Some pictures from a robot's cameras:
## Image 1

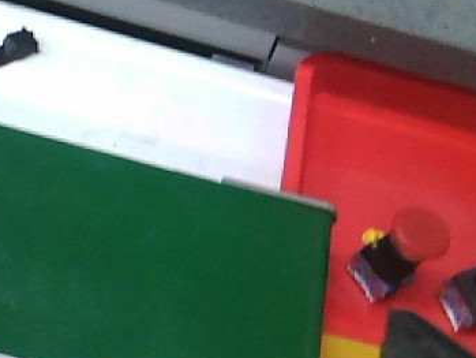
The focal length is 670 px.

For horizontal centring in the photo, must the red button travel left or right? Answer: left
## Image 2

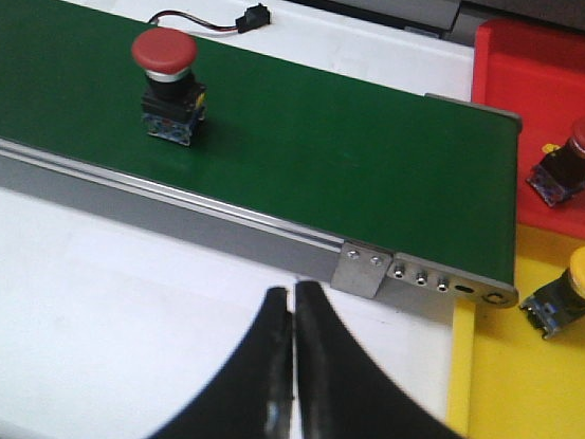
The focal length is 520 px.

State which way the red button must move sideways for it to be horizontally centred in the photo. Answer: right
